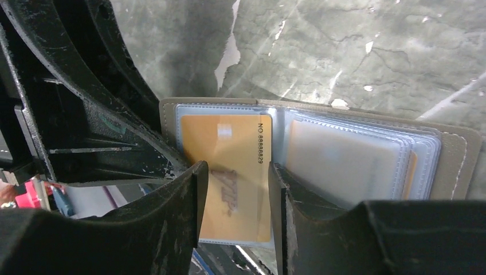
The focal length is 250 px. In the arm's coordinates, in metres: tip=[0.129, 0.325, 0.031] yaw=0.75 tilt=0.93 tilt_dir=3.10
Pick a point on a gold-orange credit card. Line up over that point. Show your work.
Gold-orange credit card: at (227, 140)
Spot straight below the gripper: (237, 167)
Offset right in the image ~ -0.003 m
Offset up in the image ~ 0.018 m
Image right, in the arm's axes = (cos(yaw), sin(yaw)) = (cos(0.75), sin(0.75)) = (0.732, 0.682)
Image up, in the arm's axes = (-sin(yaw), cos(yaw)) = (-0.682, 0.732)
Move = offset right * image right + offset up * image up = -0.003 * (0.732, 0.682) + 0.018 * (-0.682, 0.732) = (-0.014, 0.011) m
New position = tip + move = (0.129, 0.325) + (-0.014, 0.011) = (0.115, 0.336) m
Distance to move = sqrt((-0.014)**2 + 0.011**2) = 0.018 m
Lined up before the move (within 0.02 m)? 0.018 < 0.02, so yes
